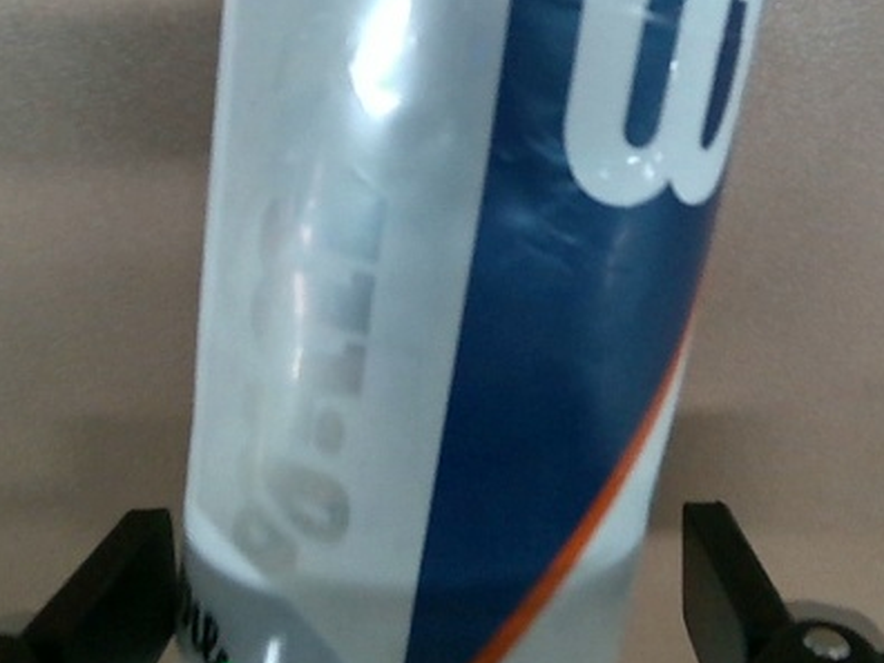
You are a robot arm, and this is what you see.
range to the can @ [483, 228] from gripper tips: 3.4 in
